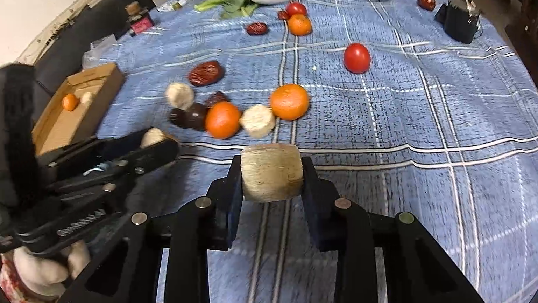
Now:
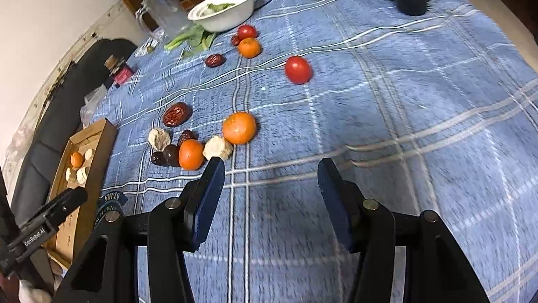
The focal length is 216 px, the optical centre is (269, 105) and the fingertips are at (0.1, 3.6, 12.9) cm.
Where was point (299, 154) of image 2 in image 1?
[354, 143]
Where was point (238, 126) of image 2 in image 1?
[293, 98]
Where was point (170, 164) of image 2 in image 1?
[191, 126]
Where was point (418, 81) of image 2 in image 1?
[467, 101]
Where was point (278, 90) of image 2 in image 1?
[332, 73]
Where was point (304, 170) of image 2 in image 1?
[360, 161]
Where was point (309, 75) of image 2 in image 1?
[368, 66]
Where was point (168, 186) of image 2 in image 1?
[182, 152]
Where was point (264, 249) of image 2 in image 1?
[306, 246]
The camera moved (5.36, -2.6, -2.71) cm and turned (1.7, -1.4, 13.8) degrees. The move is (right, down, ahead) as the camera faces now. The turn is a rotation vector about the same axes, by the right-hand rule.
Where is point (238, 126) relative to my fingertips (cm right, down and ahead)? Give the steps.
In image 1: (293, 98)
Lens distortion: small
Without the rotation = (293, 98) rotated by (-1.7, 1.4, -13.8) degrees = (297, 98)
Shift in x = 297 - 238 = 59 px
Pixels from centre = 297 - 269 = 28 px
Depth = (focal length × move right - pixels from centre × move ahead) / shift = (216 × 5.36 - 28 × (-2.71)) / 59 = (1157.76 - (-75.88)) / 59 = 1233.64 / 59 = 20.9 cm
Right of the camera = (x - centre x) × depth / focal length = (238 - 269) × 20.9 / 216 = -3.0 cm
Down from the camera = (y - centre y) × depth / focal length = (126 - 105) × 20.9 / 216 = 2.0 cm
From the fingertips = (right, down, depth) - fingertips = (-3.0, 2.0, 20.9) - (0.1, 3.6, 12.9) = (-3.1, -1.6, 8.0) cm
If I closed now, would that point be between the fingertips? no
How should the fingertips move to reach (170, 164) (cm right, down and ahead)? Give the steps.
In image 1: (191, 126)
Lens distortion: too large to triangulate
Estimated depth ≈ 22.4 cm
Right of the camera ≈ -11.5 cm
Down from the camera ≈ 6.8 cm
From the fingertips = (right, down, depth) - fingertips = (-11.5, 6.8, 22.4) - (0.1, 3.6, 12.9) = (-11.6, 3.2, 9.5) cm
If I closed now, would that point be between the fingertips? no
